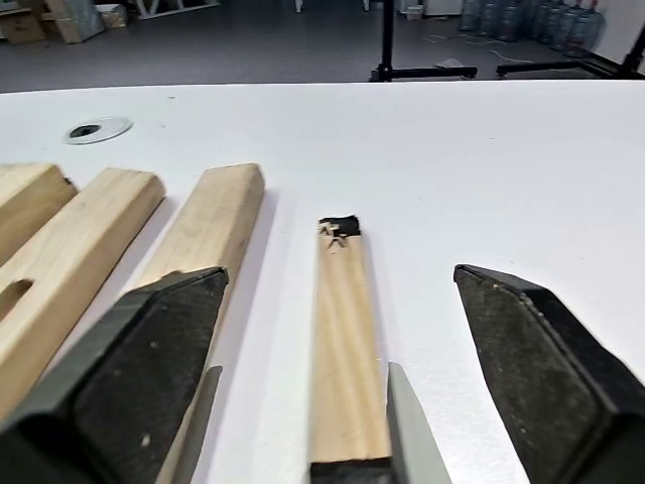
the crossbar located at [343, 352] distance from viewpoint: 4.5 inches
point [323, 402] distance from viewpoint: 4.0 inches
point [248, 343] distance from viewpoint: 5.3 inches
